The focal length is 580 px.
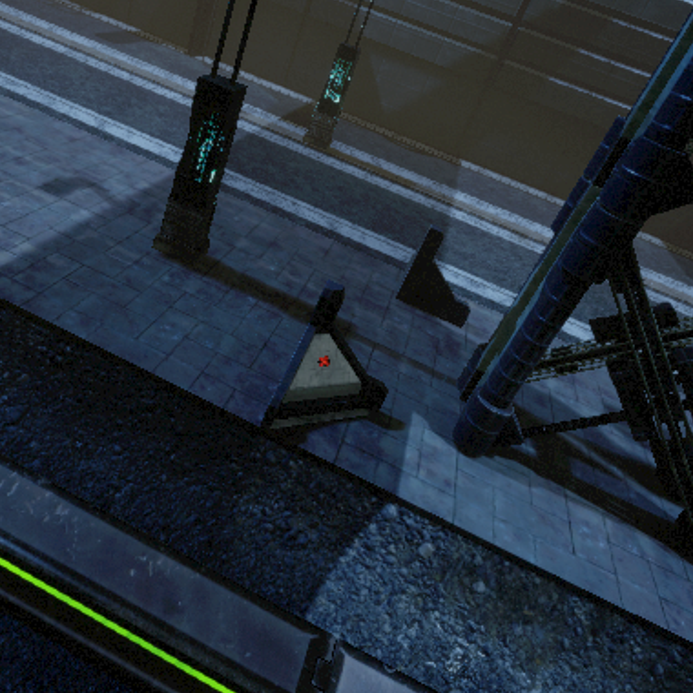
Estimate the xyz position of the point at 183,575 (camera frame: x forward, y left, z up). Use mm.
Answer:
(4933, 1369, -1834)

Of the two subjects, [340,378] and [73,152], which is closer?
[340,378]

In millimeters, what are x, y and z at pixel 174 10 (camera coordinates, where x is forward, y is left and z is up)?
(17627, 5761, 11251)

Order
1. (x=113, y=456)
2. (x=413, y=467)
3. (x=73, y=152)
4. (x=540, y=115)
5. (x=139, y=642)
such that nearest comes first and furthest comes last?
(x=139, y=642) < (x=113, y=456) < (x=413, y=467) < (x=73, y=152) < (x=540, y=115)

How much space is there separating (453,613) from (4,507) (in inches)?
165

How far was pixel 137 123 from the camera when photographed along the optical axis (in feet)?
37.1

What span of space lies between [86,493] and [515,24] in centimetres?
1687

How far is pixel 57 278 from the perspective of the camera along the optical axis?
6.56 m

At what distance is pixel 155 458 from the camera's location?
19.7ft

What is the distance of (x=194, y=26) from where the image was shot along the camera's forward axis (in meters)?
16.9

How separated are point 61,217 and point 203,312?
8.53ft

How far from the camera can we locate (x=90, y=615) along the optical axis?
193 inches

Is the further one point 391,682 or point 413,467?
point 413,467

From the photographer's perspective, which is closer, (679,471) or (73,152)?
(679,471)

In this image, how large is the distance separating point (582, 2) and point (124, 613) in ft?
58.6

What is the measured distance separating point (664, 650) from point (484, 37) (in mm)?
15516

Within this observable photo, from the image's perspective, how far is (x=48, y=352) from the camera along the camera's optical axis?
6.02 m

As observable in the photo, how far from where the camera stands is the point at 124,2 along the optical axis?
1778cm

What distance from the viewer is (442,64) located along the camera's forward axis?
55.5 ft

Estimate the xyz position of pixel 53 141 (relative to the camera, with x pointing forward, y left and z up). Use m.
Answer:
(9.28, 5.13, 3.59)

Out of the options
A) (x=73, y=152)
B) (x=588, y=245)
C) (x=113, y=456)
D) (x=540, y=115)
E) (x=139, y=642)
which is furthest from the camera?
(x=540, y=115)

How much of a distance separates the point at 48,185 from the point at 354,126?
11.1 metres

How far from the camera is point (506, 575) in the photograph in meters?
6.14
